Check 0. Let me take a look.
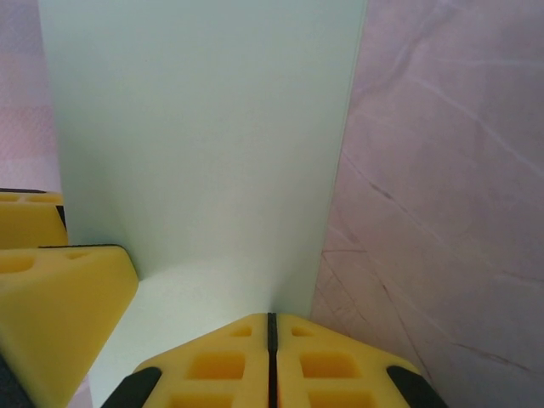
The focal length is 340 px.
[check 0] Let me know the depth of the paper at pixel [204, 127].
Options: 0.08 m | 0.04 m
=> 0.08 m
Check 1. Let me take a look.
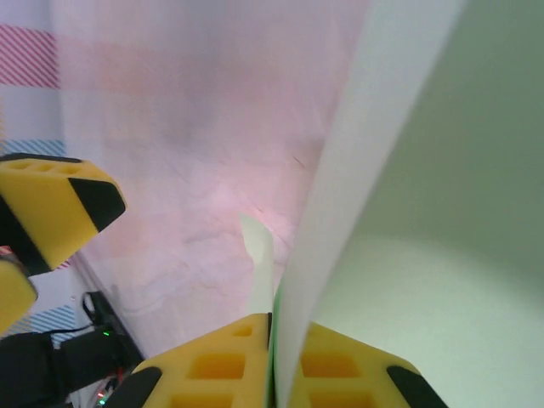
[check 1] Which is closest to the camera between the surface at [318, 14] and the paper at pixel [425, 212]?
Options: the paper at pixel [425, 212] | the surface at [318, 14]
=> the paper at pixel [425, 212]
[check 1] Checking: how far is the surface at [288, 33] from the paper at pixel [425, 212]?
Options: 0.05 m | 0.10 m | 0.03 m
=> 0.10 m
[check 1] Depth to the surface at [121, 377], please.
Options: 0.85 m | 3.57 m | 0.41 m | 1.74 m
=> 0.41 m
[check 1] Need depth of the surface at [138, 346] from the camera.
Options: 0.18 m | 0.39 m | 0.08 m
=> 0.39 m
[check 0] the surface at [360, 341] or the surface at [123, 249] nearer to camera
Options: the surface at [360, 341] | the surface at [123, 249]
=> the surface at [360, 341]
